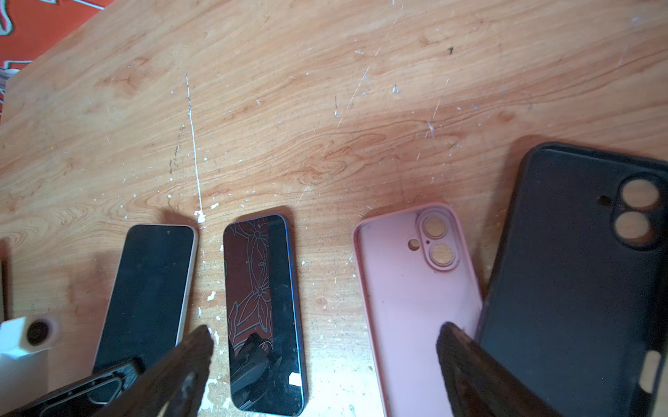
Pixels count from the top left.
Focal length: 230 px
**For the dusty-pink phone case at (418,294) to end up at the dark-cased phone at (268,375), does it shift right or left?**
Left.

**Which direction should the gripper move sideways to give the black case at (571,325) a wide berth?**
Left.

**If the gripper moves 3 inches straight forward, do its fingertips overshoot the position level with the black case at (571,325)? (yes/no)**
Yes.

